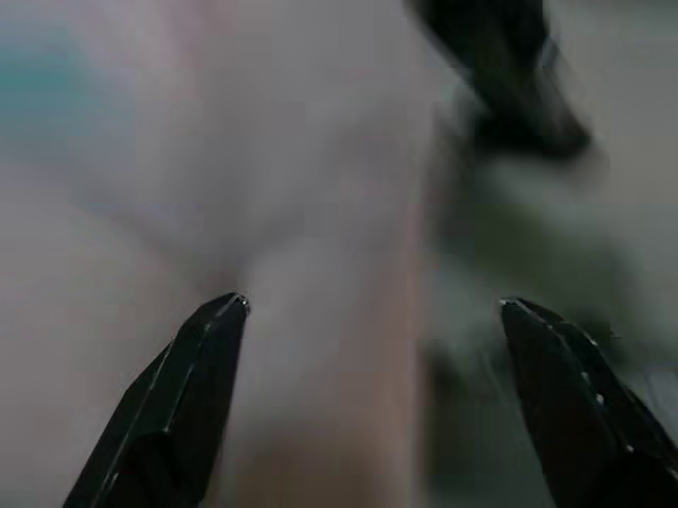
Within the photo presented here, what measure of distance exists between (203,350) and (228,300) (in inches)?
0.83

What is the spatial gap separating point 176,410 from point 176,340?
1.6 centimetres

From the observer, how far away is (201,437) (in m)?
0.078

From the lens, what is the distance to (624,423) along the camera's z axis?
0.223 ft

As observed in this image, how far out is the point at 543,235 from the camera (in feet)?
2.656

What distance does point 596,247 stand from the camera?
836 mm

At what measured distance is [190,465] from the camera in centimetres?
7.4

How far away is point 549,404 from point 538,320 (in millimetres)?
19

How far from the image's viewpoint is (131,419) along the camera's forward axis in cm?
6.8

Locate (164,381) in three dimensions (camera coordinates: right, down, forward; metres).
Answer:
(-0.031, 0.022, 0.074)

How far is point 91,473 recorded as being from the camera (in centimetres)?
6.2

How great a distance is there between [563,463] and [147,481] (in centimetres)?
7.3

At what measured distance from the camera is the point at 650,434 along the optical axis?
0.067 metres

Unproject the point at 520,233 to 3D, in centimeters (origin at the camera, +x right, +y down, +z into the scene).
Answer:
(33.1, -3.6, 78.6)

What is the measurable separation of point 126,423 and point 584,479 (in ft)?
0.253

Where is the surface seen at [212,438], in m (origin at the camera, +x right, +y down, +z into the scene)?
(-0.025, 0.036, 0.083)

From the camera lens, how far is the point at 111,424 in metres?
0.068
